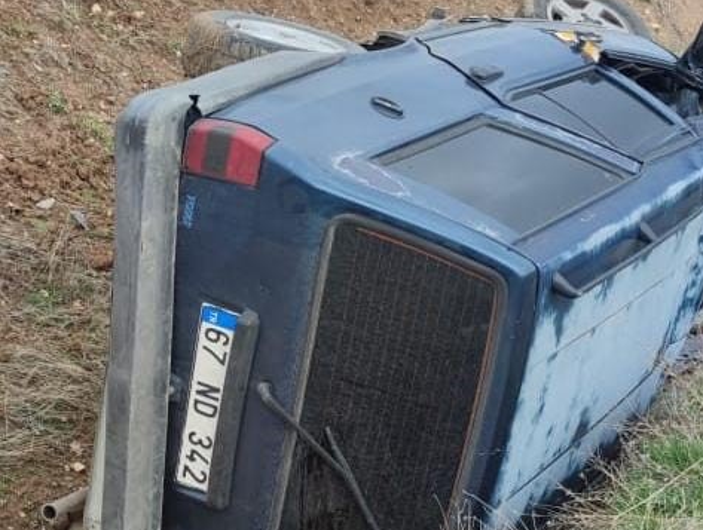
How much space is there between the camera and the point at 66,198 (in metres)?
6.22

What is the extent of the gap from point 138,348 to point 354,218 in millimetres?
761

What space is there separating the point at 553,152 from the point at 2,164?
3.36 metres

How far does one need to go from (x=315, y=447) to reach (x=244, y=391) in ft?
0.87

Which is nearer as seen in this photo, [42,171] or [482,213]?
[482,213]

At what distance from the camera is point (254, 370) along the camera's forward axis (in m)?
3.42

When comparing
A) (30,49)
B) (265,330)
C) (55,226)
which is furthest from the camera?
(30,49)

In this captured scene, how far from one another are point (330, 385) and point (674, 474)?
5.04 feet

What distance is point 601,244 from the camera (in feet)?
12.2

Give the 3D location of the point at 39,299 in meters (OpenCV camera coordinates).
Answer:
(-1.47, 0.16, 5.57)

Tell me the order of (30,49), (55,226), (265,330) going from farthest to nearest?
(30,49), (55,226), (265,330)

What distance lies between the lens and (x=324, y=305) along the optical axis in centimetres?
334

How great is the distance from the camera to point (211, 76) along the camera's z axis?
12.3ft

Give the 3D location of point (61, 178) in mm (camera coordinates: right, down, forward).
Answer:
(-1547, -460, 6322)

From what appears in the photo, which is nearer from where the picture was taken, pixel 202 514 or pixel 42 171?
pixel 202 514

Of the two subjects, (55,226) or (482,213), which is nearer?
(482,213)

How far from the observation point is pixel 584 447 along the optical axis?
14.0ft

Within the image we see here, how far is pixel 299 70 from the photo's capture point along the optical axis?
3.97 metres

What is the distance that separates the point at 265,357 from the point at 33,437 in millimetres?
1957

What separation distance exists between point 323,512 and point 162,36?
5288 millimetres

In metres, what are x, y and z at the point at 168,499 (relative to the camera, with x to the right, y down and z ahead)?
(-0.57, 0.73, 3.65)

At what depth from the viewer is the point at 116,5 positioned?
8170 mm

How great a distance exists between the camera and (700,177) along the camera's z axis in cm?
459
